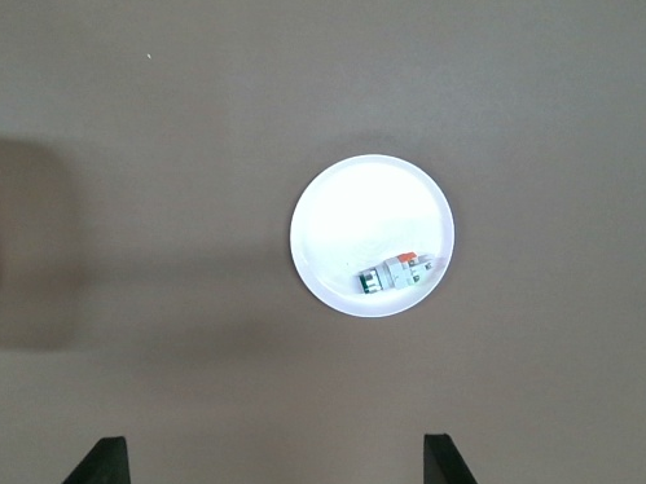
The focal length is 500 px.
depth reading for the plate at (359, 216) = 580 millimetres
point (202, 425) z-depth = 616 millimetres
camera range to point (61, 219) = 583 millimetres
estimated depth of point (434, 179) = 579 millimetres
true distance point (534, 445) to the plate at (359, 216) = 364 millimetres
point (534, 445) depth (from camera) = 621 millimetres
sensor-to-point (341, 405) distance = 613 millimetres
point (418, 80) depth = 565 millimetres
